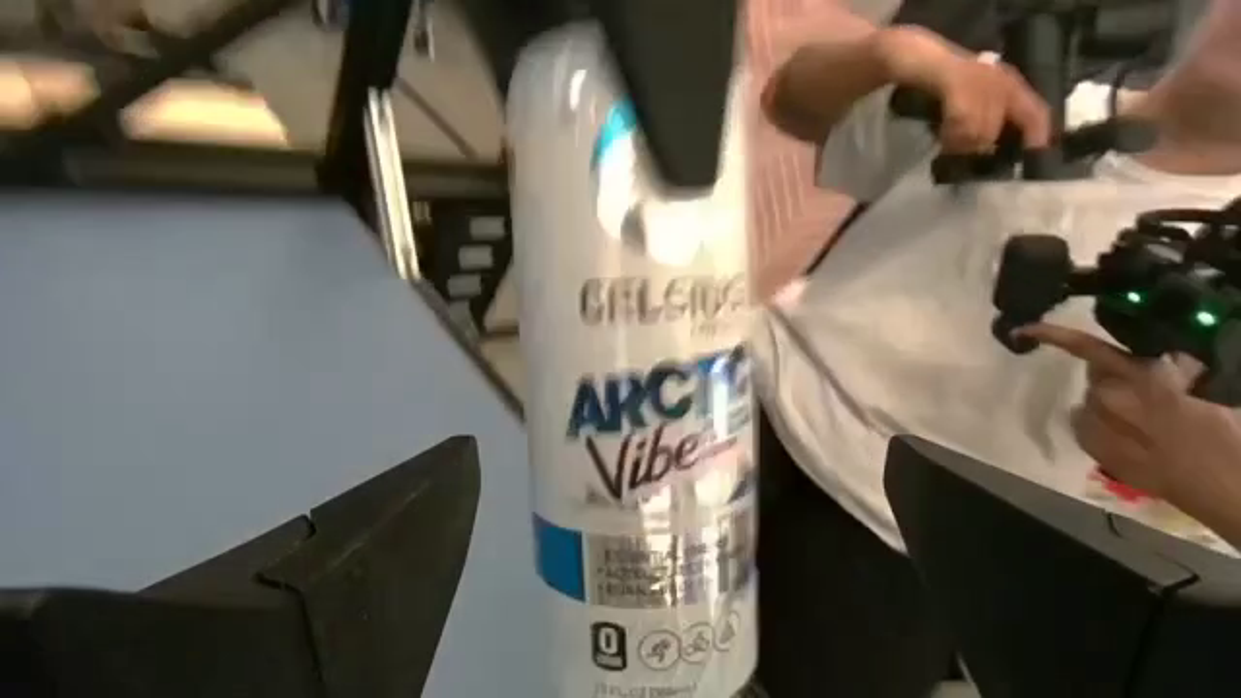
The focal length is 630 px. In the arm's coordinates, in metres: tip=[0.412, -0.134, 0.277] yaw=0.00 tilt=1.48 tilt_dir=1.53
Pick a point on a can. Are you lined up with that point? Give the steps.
Can: at (650, 406)
Going straight down, the gripper lands at: (684, 465)
Gap right in the image ~ -0.010 m
Gap up in the image ~ 0.001 m
Image right, in the arm's axes = (cos(yaw), sin(yaw)) = (cos(0.00), sin(0.00)) = (1.000, 0.000)
Image up, in the arm's axes = (-sin(yaw), cos(yaw)) = (0.000, 1.000)
Move = gap right * image right + gap up * image up = -0.010 * (1.000, 0.000) + 0.001 * (0.000, 1.000) = (-0.010, 0.001) m
Target = tip + move = (0.412, -0.134) + (-0.010, 0.001) = (0.402, -0.133) m
Length of the move = sqrt((-0.010)**2 + 0.001**2) = 0.010 m
Lined up (within 0.02 m)? 0.010 < 0.02, so yes
